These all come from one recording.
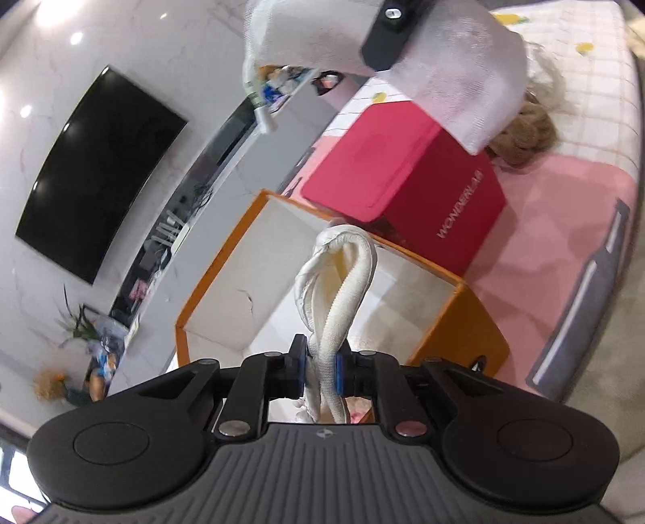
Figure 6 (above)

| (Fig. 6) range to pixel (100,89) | 1.09 meters |
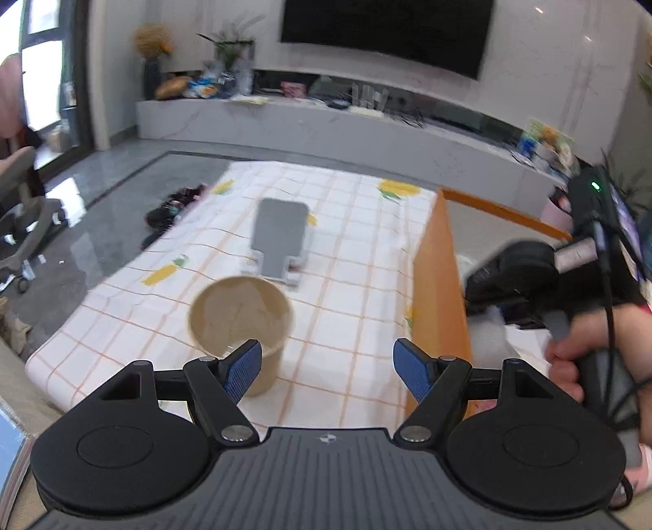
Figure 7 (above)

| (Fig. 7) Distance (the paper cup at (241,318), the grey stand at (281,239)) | 0.13 meters |
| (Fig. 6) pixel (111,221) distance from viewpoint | 1.42 meters |
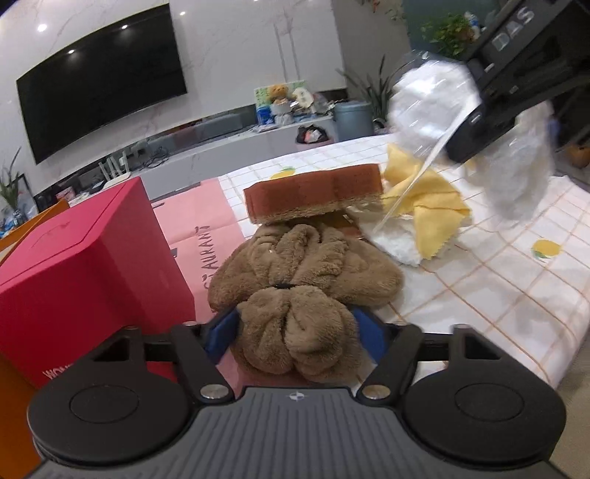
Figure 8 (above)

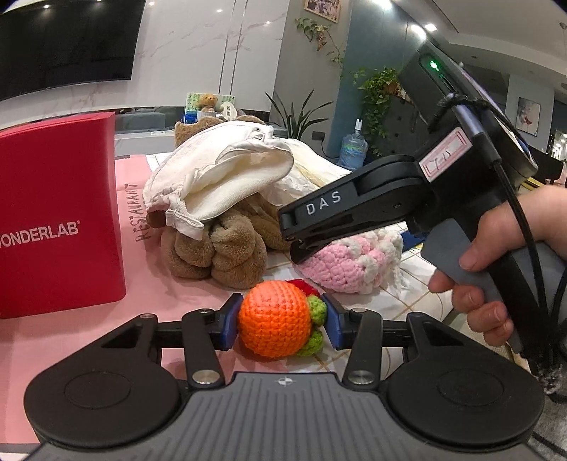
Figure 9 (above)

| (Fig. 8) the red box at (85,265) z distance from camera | 0.09 meters |
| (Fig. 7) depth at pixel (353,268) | 0.37 meters |
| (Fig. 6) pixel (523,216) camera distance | 0.24 meters |
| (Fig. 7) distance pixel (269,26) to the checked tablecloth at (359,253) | 1.82 meters |
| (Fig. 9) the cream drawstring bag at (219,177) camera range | 0.18 meters |
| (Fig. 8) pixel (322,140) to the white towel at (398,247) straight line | 1.26 meters |
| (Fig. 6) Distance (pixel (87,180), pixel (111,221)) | 0.30 meters |
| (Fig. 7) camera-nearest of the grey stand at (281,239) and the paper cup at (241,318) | the paper cup |
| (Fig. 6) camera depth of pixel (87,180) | 1.26 meters |
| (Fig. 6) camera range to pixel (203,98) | 1.49 meters |
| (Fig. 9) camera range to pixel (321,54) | 2.01 meters |
